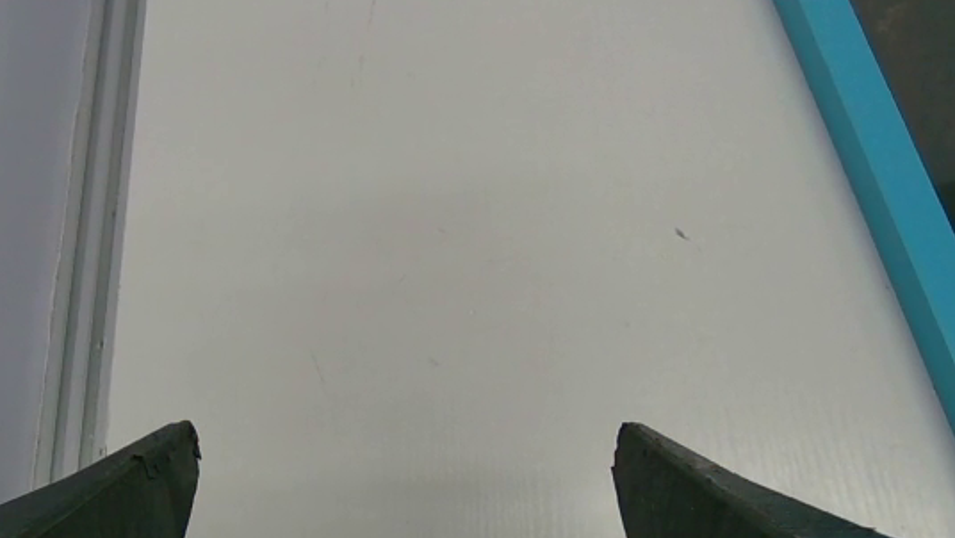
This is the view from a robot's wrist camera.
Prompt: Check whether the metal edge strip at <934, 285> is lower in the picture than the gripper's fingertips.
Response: No.

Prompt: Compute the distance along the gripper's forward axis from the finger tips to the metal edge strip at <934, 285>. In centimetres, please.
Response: It's 12 cm.

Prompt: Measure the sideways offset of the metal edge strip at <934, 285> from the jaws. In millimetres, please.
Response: Close to 215 mm to the right.

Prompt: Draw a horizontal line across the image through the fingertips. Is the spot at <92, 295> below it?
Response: No.

